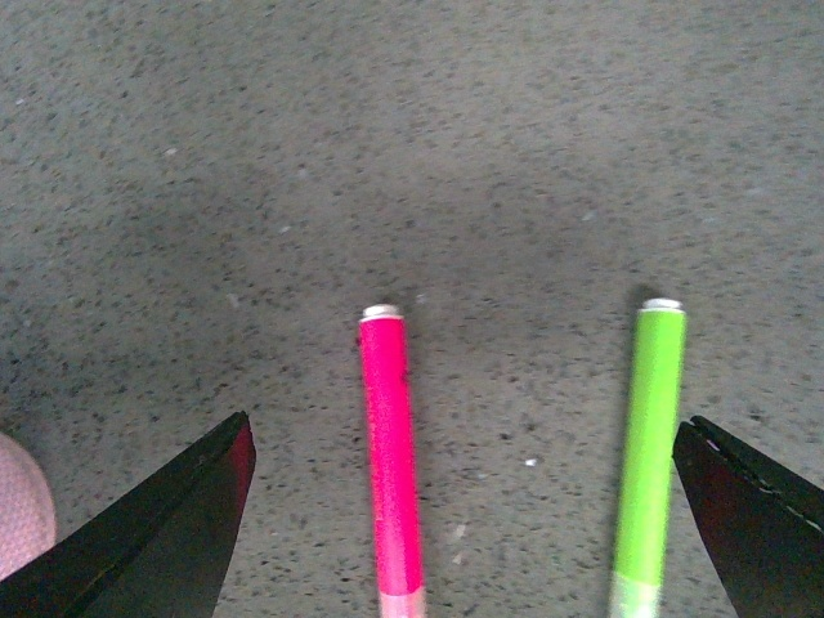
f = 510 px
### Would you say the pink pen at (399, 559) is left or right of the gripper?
left

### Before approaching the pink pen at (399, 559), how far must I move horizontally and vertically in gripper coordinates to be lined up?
Go 0.012 m left and 0.082 m down.

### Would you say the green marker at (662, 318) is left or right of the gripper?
right

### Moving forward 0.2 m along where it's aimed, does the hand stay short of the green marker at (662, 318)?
No

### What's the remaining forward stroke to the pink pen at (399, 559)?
Looks like 0.028 m.

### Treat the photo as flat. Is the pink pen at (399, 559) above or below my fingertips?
In the photo, the pink pen at (399, 559) is below the fingertips.

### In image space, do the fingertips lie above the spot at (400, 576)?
Yes.

